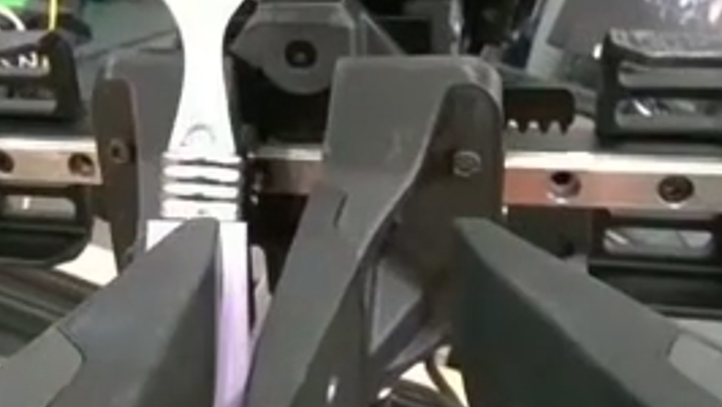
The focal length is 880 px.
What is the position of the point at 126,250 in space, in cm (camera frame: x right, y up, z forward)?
(-4.8, -1.0, 17.9)

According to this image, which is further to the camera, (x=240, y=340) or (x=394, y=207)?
(x=394, y=207)

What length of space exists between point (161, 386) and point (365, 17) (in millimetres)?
130

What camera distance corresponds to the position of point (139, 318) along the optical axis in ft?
0.247

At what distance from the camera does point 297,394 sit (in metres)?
0.117

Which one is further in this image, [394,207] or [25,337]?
[25,337]

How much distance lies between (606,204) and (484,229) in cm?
7.9

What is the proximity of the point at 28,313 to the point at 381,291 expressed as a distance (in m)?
0.476

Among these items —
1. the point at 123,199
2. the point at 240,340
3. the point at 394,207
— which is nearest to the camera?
the point at 240,340

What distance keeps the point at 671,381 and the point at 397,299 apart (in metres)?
0.090

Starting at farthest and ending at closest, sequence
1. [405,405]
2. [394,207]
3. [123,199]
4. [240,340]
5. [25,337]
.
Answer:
1. [405,405]
2. [25,337]
3. [123,199]
4. [394,207]
5. [240,340]

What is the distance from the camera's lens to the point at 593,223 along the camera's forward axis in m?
0.191

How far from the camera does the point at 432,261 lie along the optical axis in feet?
0.552

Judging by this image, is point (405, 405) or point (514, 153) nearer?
point (514, 153)

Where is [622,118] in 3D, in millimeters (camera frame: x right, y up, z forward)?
(50, 17, 178)

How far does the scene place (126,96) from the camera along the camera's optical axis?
166 mm

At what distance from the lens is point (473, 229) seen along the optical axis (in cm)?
10.6

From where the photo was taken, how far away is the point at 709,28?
1.144 metres

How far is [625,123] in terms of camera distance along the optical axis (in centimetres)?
17.9

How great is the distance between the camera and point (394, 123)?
15.4 cm

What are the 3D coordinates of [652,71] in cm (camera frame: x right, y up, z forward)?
(5.5, 2.5, 17.3)

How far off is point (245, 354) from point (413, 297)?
0.175ft
